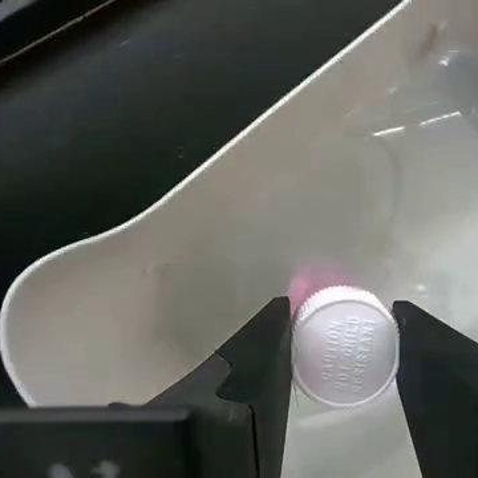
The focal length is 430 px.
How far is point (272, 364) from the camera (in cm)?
7.2
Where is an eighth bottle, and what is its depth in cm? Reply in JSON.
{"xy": [343, 352], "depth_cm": 9.5}
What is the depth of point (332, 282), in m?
0.18
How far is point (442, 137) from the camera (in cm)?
17.9
